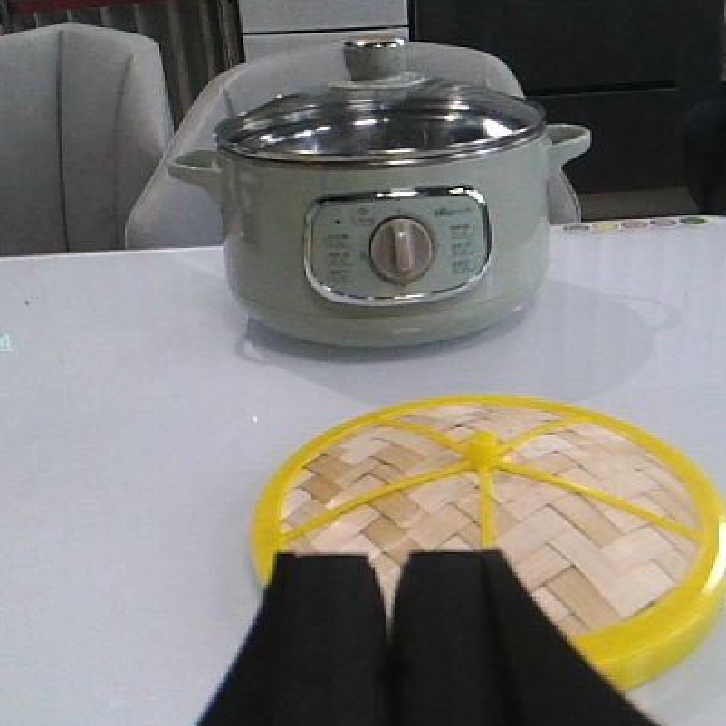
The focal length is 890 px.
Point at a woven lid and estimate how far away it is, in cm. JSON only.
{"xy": [605, 520], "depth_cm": 38.3}
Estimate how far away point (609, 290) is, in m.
0.712
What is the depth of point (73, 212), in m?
1.476
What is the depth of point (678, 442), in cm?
49.9
